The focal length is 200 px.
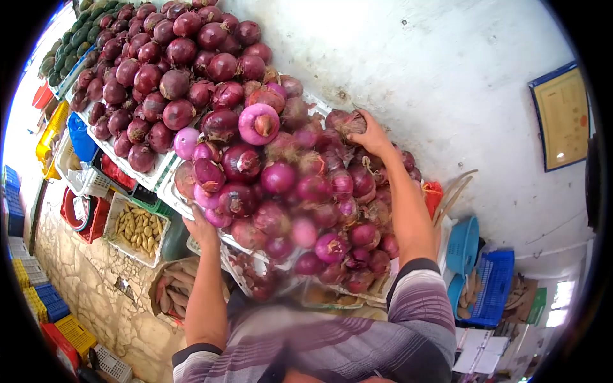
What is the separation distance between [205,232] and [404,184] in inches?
19.49

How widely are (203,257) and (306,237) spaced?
0.268 m

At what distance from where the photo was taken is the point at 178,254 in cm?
101.9

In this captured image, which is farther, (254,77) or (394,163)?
(254,77)

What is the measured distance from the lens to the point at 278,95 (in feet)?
1.586

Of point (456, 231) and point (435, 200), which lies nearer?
point (435, 200)

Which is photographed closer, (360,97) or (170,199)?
(170,199)

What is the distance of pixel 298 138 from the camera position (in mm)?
564

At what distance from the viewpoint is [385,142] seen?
45.8cm

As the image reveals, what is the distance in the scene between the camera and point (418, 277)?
25.9 centimetres

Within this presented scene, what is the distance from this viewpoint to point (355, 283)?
562 mm

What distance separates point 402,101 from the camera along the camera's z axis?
56.4 cm

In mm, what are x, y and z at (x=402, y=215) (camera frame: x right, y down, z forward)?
(221, 68, 387)

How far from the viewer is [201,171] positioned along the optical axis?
361 millimetres

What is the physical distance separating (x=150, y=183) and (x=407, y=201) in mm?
651

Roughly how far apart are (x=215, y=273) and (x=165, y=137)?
0.368 m

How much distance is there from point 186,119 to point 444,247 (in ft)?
4.465

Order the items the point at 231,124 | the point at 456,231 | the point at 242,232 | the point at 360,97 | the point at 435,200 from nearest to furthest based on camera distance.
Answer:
the point at 231,124
the point at 242,232
the point at 360,97
the point at 435,200
the point at 456,231

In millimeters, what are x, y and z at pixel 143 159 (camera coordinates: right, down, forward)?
(-410, -65, 381)

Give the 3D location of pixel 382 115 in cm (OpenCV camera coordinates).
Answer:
(30.3, -25.9, 65.9)

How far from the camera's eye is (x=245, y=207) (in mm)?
427

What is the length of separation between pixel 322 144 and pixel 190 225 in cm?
46.1

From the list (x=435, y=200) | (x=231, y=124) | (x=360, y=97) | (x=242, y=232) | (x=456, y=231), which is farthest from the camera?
(x=456, y=231)
